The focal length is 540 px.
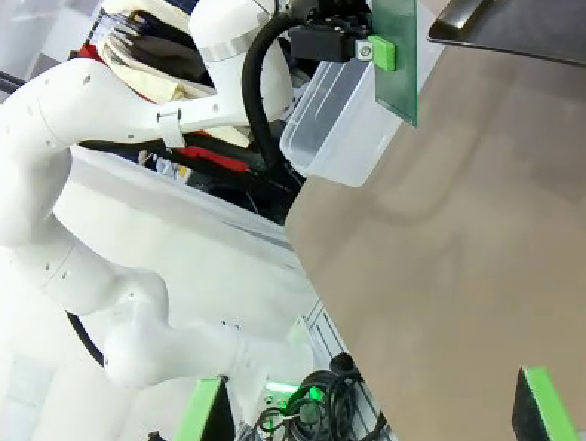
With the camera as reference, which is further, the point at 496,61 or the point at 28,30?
the point at 28,30

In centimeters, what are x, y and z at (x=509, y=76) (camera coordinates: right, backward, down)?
(26.5, -61.3, -18.2)

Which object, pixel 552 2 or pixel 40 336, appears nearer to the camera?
pixel 552 2

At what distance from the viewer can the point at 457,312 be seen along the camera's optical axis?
1.782 feet

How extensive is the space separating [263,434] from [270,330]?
1282 mm

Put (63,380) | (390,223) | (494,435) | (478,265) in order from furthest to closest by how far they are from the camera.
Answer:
(63,380) → (390,223) → (478,265) → (494,435)

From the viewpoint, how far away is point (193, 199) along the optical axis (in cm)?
235.1

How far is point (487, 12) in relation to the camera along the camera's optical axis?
0.544 meters

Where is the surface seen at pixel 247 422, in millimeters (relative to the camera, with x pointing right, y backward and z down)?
(-99, -1019, 400)

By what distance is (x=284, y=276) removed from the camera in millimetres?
2225

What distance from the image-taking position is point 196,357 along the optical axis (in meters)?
0.931

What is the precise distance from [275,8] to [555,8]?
291mm

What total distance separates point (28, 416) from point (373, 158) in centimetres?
214.0

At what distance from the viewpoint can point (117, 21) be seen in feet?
6.161

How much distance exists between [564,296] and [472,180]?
0.706ft

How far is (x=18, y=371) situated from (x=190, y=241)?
0.977m

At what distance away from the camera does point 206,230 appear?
82.94 inches

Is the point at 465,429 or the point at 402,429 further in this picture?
the point at 402,429

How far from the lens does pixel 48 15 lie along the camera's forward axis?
16.975 ft

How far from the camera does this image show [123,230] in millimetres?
1961

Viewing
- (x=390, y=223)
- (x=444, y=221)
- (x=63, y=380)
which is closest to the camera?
(x=444, y=221)

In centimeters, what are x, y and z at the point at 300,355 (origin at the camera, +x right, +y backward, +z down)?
(1.1, -103.1, 26.4)

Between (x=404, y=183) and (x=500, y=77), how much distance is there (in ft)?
0.658
